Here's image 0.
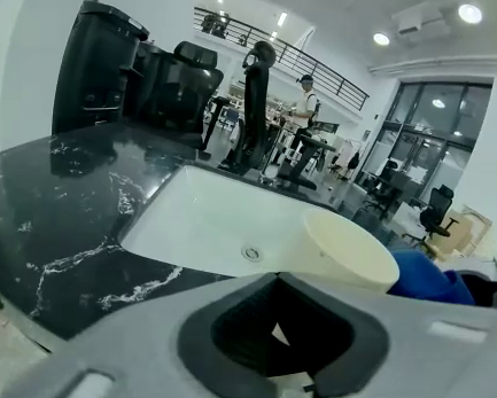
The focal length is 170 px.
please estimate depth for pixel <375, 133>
4.75 m
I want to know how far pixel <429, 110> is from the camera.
3.05 m
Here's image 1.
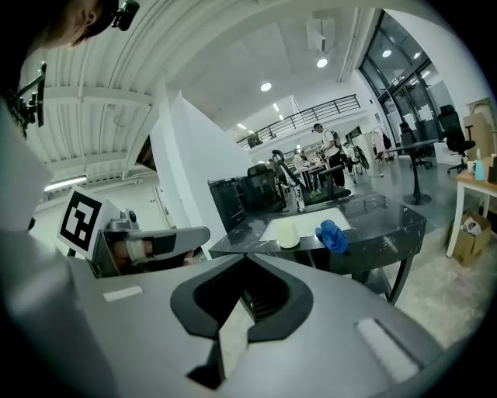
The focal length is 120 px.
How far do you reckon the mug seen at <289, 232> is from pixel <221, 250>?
0.38 m
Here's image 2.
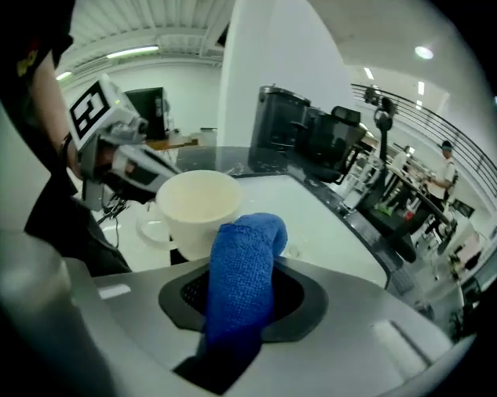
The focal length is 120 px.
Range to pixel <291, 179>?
0.42 m
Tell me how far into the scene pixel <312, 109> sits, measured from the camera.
1.21 m
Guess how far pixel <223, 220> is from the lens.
0.10 m
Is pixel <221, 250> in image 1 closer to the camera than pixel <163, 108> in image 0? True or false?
True
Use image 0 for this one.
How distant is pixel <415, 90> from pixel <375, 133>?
2.08 m
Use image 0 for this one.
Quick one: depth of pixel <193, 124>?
1.25 m
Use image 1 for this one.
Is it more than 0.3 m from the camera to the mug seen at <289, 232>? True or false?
True
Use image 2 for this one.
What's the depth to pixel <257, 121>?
1.09 m
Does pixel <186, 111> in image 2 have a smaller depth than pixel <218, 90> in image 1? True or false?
True
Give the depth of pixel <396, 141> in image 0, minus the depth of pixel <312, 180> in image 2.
3.67 m
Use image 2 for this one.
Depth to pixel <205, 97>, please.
2.94 m
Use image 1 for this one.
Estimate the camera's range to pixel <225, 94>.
4.41 m
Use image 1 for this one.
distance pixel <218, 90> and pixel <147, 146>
4.32 m
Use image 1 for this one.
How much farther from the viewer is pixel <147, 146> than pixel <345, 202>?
1.37 m
